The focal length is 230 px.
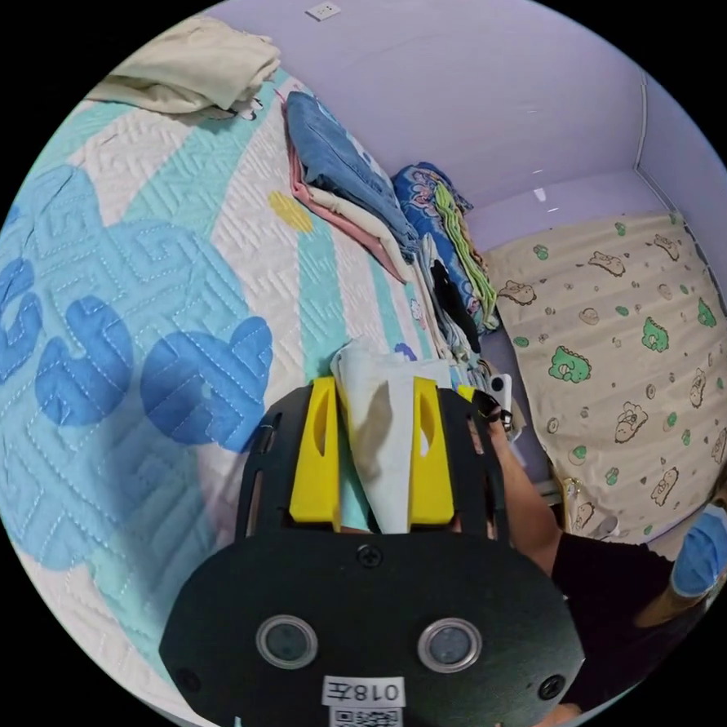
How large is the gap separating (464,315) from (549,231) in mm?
1326

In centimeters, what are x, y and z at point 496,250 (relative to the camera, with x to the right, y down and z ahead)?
(90.6, -80.2, 132.1)

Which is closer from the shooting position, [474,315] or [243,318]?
[243,318]

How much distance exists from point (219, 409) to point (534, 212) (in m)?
2.047

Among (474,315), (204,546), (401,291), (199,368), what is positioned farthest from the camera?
(474,315)

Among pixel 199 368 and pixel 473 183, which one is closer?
pixel 199 368

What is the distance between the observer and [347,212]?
28.6 centimetres

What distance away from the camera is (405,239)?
0.445 m

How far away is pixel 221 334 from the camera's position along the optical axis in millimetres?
123

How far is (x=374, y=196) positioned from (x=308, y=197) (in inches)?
4.85

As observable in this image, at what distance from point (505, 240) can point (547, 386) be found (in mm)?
1033

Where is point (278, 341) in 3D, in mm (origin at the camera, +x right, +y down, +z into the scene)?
(-61, -16, 159)

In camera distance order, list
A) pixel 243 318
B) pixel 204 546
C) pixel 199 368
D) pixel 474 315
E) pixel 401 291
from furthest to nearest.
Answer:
1. pixel 474 315
2. pixel 401 291
3. pixel 243 318
4. pixel 199 368
5. pixel 204 546

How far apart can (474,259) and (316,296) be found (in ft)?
3.822

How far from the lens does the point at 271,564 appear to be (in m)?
0.041

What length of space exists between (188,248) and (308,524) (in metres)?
0.166

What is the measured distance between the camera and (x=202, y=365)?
4.23 inches

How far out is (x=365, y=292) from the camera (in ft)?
1.034

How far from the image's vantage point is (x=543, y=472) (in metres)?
1.026

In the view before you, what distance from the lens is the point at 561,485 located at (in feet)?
2.527

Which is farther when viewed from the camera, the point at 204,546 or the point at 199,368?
the point at 199,368

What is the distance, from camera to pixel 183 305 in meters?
0.105

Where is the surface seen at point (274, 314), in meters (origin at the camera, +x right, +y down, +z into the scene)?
(-0.067, -0.037, 0.163)
